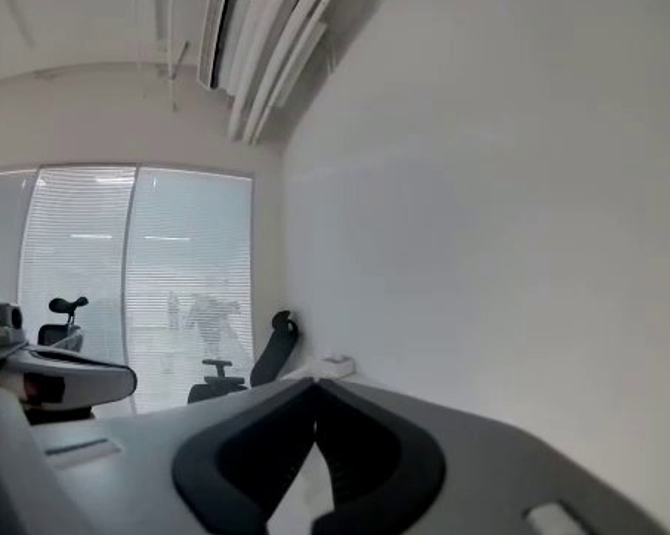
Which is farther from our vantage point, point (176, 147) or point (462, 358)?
point (176, 147)

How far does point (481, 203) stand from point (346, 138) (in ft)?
2.726

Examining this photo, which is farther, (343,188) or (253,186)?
(253,186)

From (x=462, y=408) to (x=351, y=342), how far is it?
1.937 ft

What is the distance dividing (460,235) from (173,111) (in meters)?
2.581

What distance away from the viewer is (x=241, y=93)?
1.388 meters

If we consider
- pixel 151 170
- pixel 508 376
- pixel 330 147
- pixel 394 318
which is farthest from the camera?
pixel 151 170

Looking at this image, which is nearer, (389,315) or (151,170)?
(389,315)

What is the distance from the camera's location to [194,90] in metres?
1.695

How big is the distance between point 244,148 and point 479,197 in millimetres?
2141

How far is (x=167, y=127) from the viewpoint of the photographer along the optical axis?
1.562 meters

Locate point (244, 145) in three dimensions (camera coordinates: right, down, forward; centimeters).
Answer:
(-88.2, -122.0, 195.1)

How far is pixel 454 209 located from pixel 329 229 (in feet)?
2.469

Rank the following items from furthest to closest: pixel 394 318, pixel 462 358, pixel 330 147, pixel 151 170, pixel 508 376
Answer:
pixel 151 170 → pixel 330 147 → pixel 394 318 → pixel 462 358 → pixel 508 376

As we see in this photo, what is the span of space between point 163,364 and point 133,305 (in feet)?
1.708

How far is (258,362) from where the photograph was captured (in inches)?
63.93

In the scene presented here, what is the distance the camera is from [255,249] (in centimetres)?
189.2

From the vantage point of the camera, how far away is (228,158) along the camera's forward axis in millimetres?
1859

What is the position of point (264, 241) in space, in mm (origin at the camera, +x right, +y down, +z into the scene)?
(-640, -236, 1942)

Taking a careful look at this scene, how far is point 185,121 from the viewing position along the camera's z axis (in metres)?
1.653

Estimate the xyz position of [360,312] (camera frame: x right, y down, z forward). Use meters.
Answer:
(0.116, 0.206, 1.005)

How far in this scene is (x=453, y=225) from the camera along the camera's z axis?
2.031ft

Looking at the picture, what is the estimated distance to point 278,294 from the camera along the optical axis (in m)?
1.930
